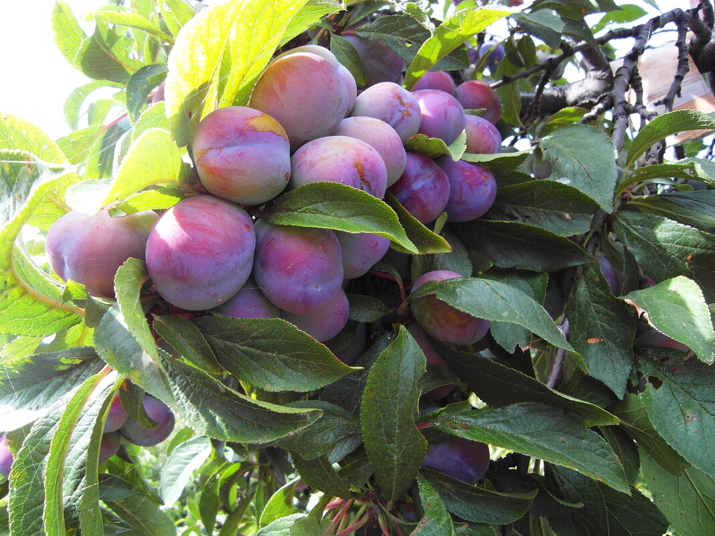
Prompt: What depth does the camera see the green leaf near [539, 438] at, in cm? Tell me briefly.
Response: Looking through the camera, the green leaf near [539, 438] is about 30.6 cm away.

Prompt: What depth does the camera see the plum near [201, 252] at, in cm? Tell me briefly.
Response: Looking through the camera, the plum near [201, 252] is about 25.6 cm away.

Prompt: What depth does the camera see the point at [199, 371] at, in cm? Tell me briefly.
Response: Looking through the camera, the point at [199, 371] is about 26.5 cm away.

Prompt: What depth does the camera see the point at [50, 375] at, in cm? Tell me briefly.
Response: Looking through the camera, the point at [50, 375] is about 29.5 cm away.

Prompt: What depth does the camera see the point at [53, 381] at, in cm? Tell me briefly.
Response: Looking through the camera, the point at [53, 381] is about 29.3 cm away.

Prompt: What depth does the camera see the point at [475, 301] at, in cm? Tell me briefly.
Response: Looking through the camera, the point at [475, 301] is about 30.8 cm away.

